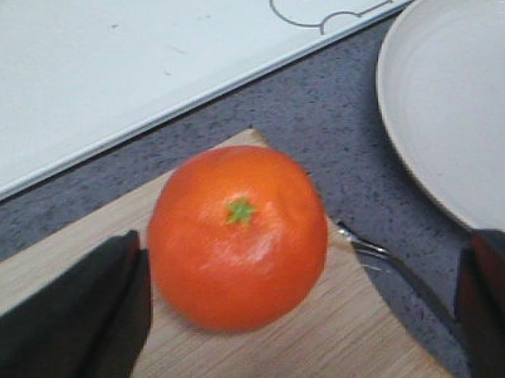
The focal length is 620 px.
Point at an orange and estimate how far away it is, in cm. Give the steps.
Location: (238, 234)
Edges: (237, 147), (237, 330)
Apparent size = 330 - 147 = 183 px
Real size ≈ 6.9 cm
Depth = focal length · real size / apparent size = 620 · 6.9 / 183 = 23.4 cm
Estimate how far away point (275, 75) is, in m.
0.352
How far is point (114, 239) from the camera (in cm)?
10.9
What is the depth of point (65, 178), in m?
0.300
